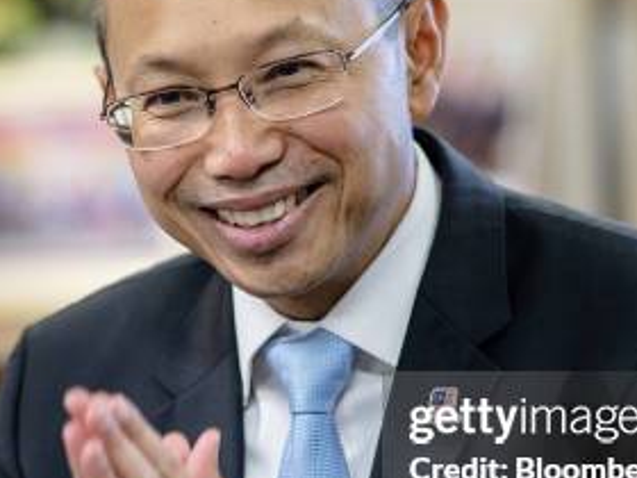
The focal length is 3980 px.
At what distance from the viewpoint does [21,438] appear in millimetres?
2984

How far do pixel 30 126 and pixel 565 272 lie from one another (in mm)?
3469

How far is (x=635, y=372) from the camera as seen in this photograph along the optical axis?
257 centimetres

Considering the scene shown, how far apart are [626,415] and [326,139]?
10.3 inches

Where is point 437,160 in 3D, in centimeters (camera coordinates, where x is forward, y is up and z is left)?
(291, 6, -9)

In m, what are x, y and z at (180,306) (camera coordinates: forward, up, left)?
(3.00, -0.05, 0.10)

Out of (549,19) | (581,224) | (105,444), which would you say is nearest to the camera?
(105,444)

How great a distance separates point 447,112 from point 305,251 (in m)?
3.17

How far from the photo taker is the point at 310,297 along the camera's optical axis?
2785 millimetres

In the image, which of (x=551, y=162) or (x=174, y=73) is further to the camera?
(x=551, y=162)

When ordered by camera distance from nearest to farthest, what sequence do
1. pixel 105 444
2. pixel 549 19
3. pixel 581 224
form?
pixel 105 444 → pixel 581 224 → pixel 549 19

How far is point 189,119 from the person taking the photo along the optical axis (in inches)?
102

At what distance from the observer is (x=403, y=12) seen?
264 cm

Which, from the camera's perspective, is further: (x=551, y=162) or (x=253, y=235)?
(x=551, y=162)

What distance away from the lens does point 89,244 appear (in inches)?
238

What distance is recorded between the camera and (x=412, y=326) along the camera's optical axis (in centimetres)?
272

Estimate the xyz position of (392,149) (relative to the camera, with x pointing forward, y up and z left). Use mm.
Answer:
(2641, 60, -49)

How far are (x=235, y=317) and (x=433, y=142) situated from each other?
0.64ft

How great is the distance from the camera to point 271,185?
2.56m

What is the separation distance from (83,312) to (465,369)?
467 mm

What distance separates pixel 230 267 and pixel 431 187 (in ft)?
0.86

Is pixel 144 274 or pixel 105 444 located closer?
pixel 105 444

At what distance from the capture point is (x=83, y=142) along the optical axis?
6.07 m
